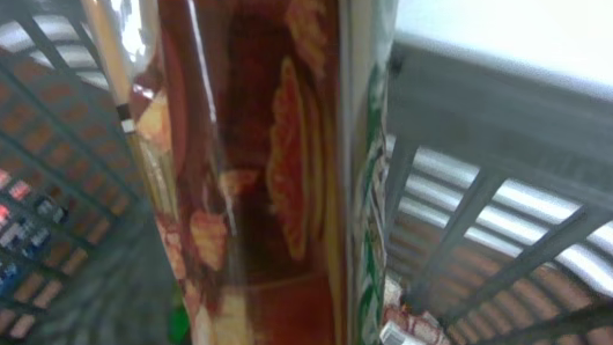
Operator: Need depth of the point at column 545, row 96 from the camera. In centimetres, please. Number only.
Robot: 13.5
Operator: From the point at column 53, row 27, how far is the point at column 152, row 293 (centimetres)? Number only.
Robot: 24.9
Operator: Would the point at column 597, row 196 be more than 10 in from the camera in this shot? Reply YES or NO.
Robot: NO
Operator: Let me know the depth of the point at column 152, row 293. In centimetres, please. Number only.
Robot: 35.1
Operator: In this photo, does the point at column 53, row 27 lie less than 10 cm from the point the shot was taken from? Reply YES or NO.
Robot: NO
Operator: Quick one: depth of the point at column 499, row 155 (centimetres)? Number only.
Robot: 16.6
